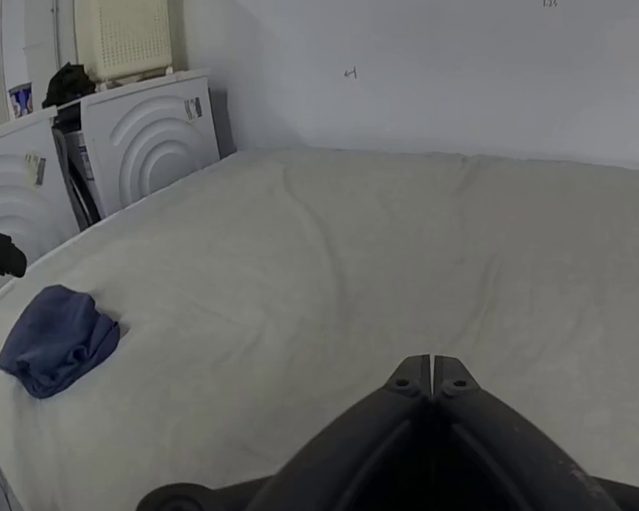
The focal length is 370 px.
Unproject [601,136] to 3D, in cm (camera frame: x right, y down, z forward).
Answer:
(77.1, -32.3, 76.7)

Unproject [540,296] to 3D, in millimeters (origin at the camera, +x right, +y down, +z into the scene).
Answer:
(272, 60, 403)

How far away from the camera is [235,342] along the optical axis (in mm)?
459

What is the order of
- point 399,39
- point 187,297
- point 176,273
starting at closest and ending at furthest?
point 187,297, point 176,273, point 399,39

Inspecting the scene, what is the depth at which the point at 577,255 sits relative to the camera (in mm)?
452

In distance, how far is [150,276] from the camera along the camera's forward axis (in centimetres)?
63.6

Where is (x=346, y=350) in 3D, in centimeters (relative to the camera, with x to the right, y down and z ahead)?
(2.6, 10.7, 41.2)

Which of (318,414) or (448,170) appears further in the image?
(448,170)

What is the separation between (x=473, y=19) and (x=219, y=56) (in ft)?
3.50

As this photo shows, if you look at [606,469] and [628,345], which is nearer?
[606,469]

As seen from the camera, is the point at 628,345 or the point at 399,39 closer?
the point at 628,345

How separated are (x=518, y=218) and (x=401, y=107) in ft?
2.14

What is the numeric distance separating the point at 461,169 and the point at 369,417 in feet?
2.91

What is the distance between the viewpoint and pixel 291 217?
74.5cm

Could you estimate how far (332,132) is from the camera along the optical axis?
126.8 centimetres

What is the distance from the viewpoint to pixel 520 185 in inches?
27.90

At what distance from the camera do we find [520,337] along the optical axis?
359mm

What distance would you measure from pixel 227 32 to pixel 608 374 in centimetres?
162.6

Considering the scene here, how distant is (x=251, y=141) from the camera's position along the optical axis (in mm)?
1517

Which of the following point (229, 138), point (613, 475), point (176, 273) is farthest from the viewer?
point (229, 138)

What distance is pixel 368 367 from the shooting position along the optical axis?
384mm

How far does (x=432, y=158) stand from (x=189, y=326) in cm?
77.7

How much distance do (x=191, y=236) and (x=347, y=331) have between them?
1.468 ft
